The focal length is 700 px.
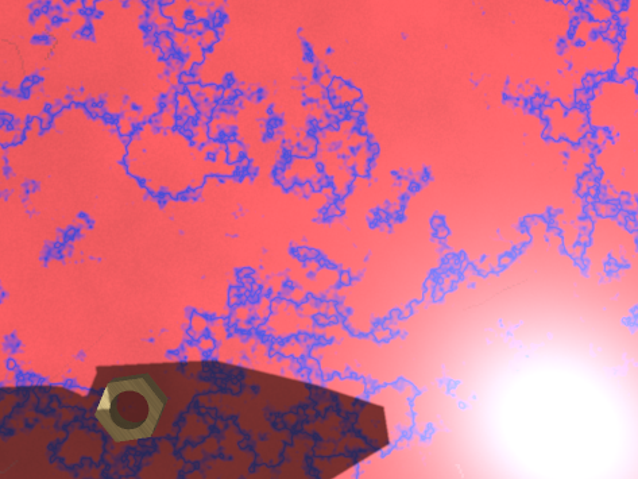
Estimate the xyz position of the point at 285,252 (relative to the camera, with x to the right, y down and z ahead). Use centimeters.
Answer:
(-1.0, 0.4, 20.2)

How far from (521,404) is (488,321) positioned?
0.026 m

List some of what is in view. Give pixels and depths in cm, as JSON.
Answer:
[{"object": "nut", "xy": [126, 427], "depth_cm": 19.2}]

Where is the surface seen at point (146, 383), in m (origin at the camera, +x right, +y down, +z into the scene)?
(-0.047, 0.039, 0.190)

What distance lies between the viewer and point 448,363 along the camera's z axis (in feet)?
0.671

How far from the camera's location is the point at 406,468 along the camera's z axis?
203 millimetres

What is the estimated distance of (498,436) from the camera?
20.5cm

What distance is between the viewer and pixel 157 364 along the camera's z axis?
0.199 meters

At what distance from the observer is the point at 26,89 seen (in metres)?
0.199

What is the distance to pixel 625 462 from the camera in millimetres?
207

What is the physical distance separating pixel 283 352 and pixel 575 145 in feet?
0.346

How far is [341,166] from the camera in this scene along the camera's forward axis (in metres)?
0.204

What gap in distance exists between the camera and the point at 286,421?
0.659ft
